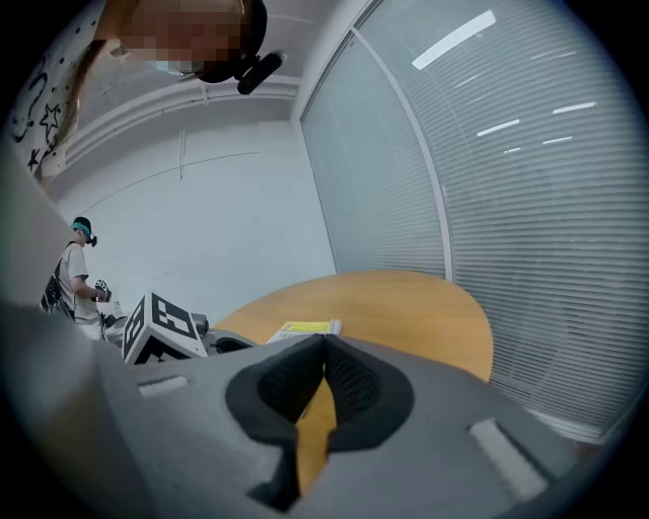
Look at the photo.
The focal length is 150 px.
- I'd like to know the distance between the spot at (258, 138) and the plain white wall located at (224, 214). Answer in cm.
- 106.6 cm
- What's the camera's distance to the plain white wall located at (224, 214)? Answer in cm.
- 139.4 cm
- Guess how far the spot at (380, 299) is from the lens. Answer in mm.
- 519 mm
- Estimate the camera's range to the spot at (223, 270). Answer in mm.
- 1383 mm
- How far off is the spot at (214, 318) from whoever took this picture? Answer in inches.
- 52.2 in
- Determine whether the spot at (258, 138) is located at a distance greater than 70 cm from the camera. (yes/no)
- yes
